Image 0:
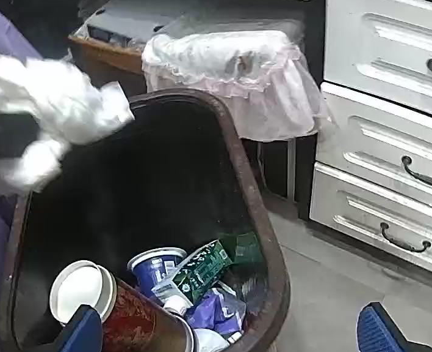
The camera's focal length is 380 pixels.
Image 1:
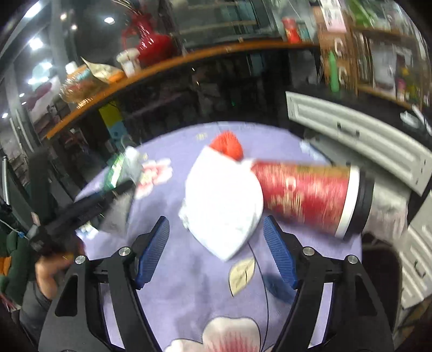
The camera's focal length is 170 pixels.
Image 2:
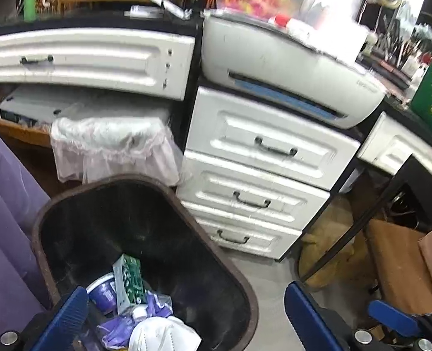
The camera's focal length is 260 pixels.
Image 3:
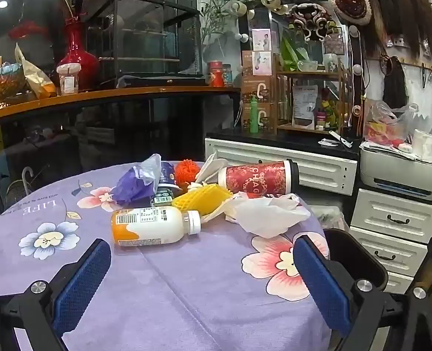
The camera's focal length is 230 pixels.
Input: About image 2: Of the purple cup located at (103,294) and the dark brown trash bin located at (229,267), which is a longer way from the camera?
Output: The purple cup
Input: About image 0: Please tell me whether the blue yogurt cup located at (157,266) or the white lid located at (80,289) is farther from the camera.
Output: The blue yogurt cup
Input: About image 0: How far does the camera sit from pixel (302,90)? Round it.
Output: 59 cm
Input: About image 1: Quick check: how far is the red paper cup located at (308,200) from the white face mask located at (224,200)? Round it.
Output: 9 cm
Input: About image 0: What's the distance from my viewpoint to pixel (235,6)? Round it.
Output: 77 cm
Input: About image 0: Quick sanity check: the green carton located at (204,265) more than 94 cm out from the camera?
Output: No
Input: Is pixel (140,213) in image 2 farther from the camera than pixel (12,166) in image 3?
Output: No
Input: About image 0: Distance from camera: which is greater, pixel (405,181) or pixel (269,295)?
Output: Pixel (405,181)
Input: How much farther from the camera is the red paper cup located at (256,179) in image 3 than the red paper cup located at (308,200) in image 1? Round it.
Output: 33 cm
